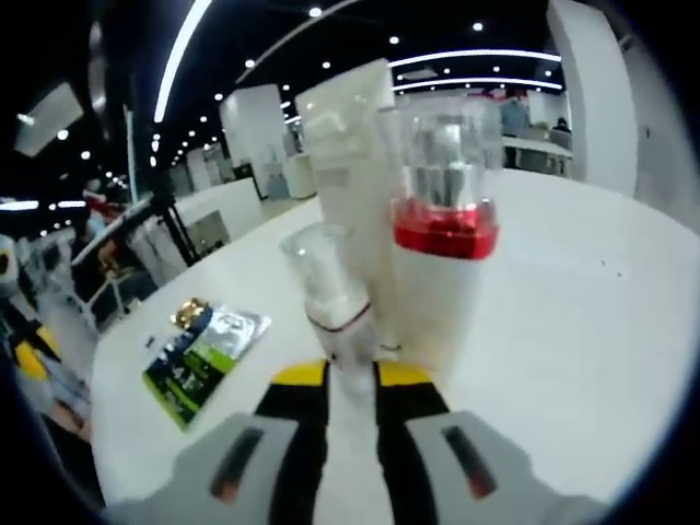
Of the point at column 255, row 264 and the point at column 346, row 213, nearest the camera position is the point at column 346, row 213.
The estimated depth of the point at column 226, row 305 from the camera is 0.280 m.
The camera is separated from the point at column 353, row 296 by 0.100 m.
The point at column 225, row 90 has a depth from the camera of 2.935 m.
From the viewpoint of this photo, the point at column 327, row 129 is 0.091 m away.
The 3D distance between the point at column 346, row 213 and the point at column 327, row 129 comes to 0.040 m.
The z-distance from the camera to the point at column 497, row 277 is 0.228 m.
